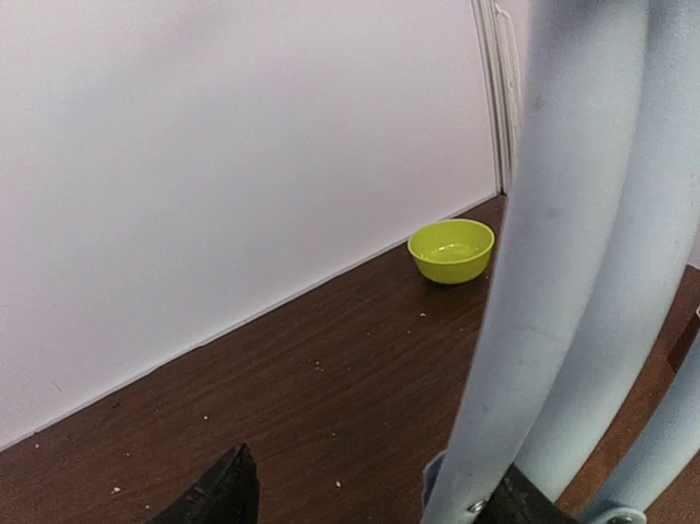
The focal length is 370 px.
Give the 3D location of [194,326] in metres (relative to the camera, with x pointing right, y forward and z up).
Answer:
(-0.226, 0.498, -0.092)

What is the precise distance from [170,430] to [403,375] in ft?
0.89

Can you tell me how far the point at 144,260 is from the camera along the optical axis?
436 millimetres

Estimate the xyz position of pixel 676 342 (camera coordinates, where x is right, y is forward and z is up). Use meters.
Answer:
(0.348, 0.279, -0.083)

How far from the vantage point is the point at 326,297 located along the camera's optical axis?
514 millimetres

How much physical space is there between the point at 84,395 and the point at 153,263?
0.25 m

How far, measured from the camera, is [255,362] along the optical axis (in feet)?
1.41

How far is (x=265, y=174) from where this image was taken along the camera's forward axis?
48.1 cm

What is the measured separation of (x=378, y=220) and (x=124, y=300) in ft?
1.32

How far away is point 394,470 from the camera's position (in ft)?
0.89

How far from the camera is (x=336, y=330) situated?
447mm

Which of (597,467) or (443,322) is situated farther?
(443,322)

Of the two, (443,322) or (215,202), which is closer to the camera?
(443,322)

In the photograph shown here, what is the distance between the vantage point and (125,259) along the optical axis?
423 mm

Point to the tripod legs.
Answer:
(569, 275)

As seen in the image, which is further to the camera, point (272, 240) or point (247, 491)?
point (272, 240)

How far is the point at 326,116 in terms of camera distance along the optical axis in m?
0.49

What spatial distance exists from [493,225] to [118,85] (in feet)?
1.90
